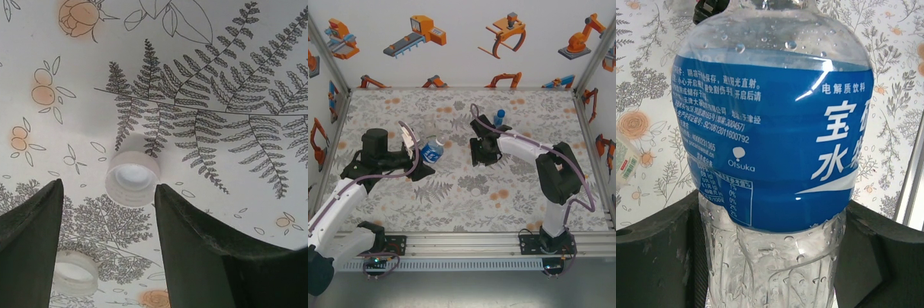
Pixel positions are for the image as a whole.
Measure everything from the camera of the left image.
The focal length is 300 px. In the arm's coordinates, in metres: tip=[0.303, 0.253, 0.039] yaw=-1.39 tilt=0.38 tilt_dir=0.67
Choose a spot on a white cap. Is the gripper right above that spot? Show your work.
White cap: at (132, 179)
Going straight down, the gripper lands at: (116, 164)
Offset right in the picture ≈ 0.009 m
Offset up in the picture ≈ -0.013 m
Picture right, in the arm's axes = (cos(yaw), sin(yaw)) = (cos(-1.39), sin(-1.39)) = (0.180, -0.984)
Picture up, in the arm's axes = (-sin(yaw), cos(yaw)) = (0.984, 0.180)
Move = offset right × picture right + offset up × picture up = 0.009 × (0.180, -0.984) + (-0.013) × (0.984, 0.180) = (-0.011, -0.011) m
Goal = tip + move = (0.303, 0.253) + (-0.011, -0.011) = (0.292, 0.242) m
Length of the move = √((-0.011)² + (-0.011)²) = 0.016 m
Lined up (within 0.02 m)? 0.016 < 0.02, so yes
